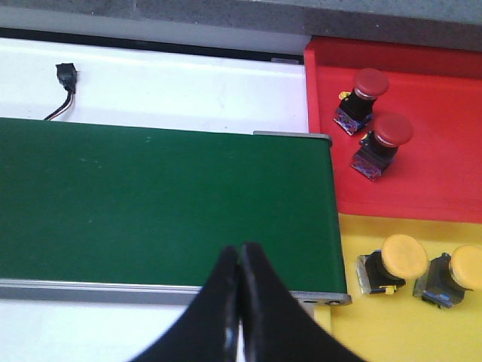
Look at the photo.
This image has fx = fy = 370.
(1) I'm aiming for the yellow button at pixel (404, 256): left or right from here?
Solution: Right
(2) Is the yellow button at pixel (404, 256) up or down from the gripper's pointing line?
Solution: Down
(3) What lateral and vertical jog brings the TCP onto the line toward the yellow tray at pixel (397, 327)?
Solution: Right: 141mm; down: 183mm
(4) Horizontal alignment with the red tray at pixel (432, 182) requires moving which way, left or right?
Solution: Right
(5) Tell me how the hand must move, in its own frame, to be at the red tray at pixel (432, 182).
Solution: Right: 214mm; down: 89mm; forward: 296mm
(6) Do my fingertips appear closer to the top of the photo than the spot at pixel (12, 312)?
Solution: Yes
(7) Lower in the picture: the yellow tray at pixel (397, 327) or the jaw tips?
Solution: The yellow tray at pixel (397, 327)
